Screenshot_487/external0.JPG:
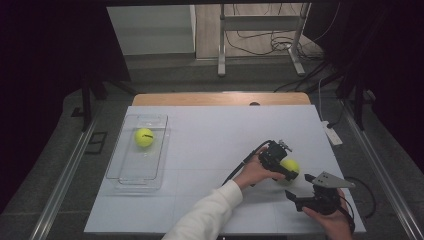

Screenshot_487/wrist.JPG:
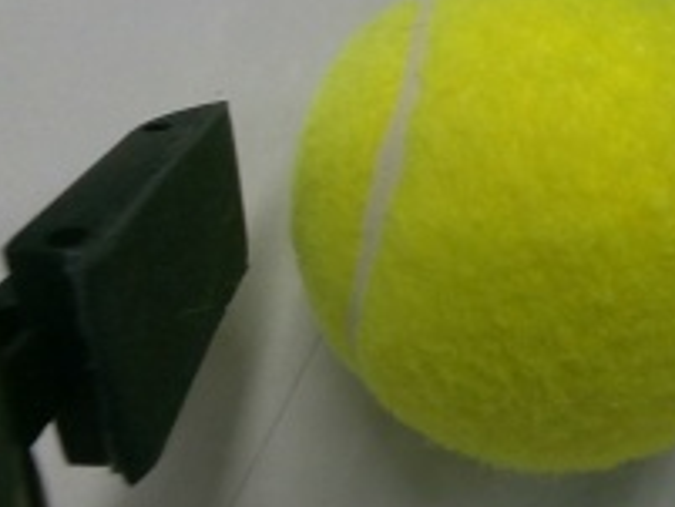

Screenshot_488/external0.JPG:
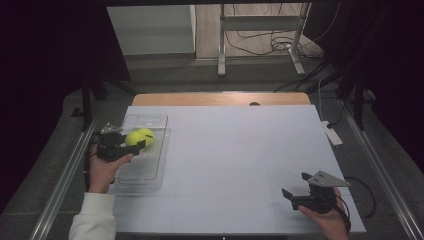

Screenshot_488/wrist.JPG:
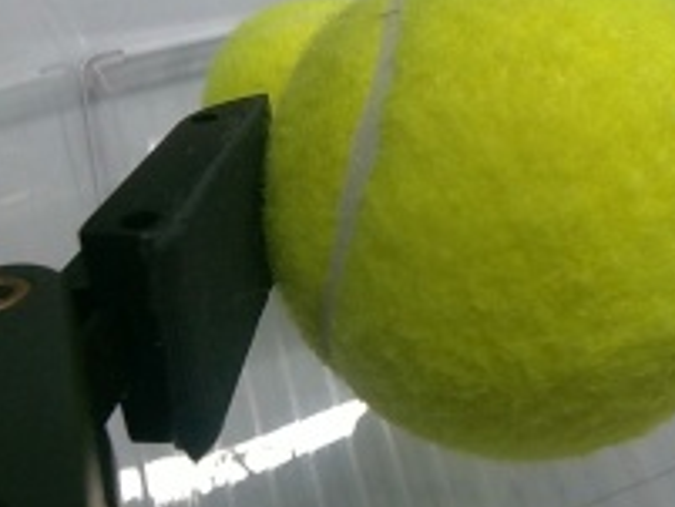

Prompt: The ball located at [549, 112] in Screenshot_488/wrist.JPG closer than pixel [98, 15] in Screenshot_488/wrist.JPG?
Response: yes

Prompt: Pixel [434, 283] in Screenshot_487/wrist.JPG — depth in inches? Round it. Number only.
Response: 3

